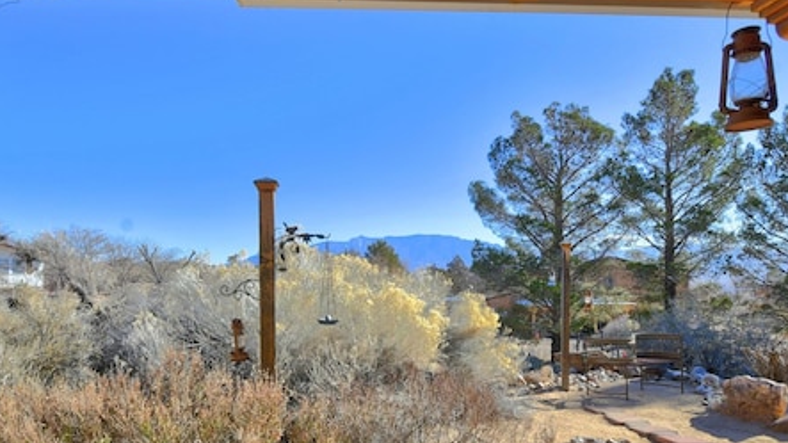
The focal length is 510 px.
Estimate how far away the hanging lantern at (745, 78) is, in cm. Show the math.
Endpoints: (741, 27), (752, 130)
Physical size ~ 33.4 cm
Size in pixels = sqrt((752 - 741)**2 + (130 - 27)**2) = 104 px
Distance = focal length * physical size / size in pixels = 510 * 33.4 / 104 = 163.8 cm
